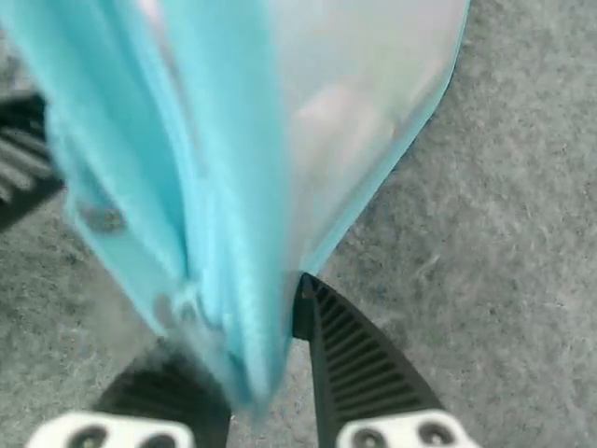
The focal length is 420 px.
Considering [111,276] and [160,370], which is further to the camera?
[111,276]

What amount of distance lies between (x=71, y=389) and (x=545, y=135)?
26.9 centimetres

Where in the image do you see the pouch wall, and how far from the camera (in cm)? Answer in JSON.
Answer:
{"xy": [364, 104], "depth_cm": 19.0}

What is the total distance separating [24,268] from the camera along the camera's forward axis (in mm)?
190

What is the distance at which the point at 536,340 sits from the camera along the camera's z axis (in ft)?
0.743

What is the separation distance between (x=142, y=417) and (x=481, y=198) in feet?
0.643

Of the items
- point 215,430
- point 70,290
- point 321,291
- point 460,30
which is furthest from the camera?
point 460,30

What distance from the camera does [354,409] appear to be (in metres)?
0.085

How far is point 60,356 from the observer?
19.2 cm

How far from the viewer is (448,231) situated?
0.720 feet

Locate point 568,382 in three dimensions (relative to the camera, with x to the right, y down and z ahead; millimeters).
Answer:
(142, 86, 229)

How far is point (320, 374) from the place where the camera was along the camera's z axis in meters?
0.095

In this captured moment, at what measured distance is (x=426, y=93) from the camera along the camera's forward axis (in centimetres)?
21.0

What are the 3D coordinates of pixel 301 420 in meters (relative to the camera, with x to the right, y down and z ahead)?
(-0.003, 0.096, 0.207)

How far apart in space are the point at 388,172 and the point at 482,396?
128 millimetres

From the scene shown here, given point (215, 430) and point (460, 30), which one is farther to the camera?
point (460, 30)

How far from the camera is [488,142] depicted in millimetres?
223
